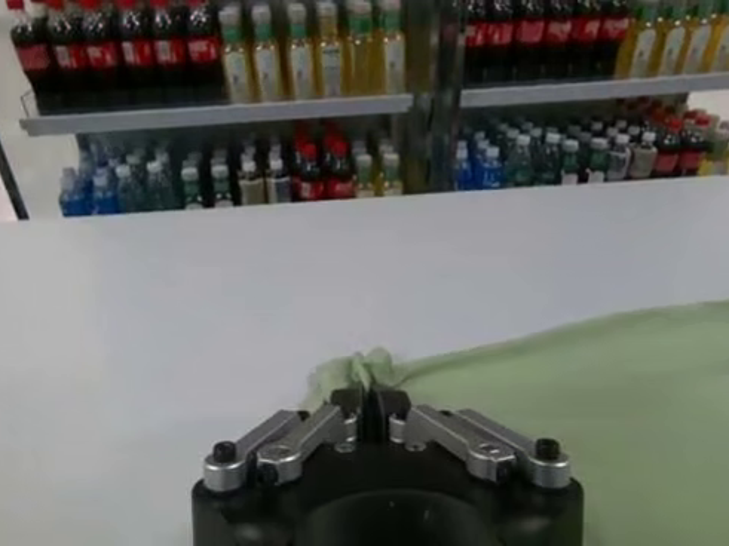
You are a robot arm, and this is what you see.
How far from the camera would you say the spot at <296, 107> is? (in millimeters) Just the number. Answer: 1122
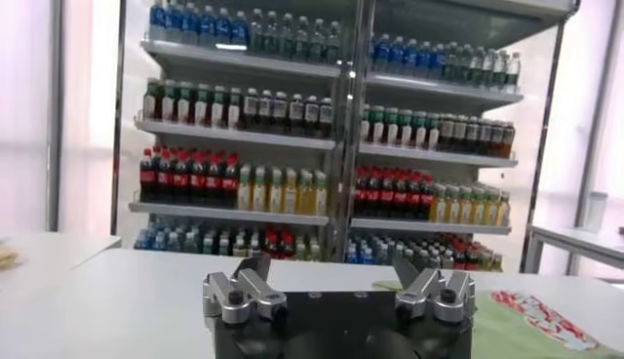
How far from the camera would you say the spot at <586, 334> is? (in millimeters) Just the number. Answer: 488
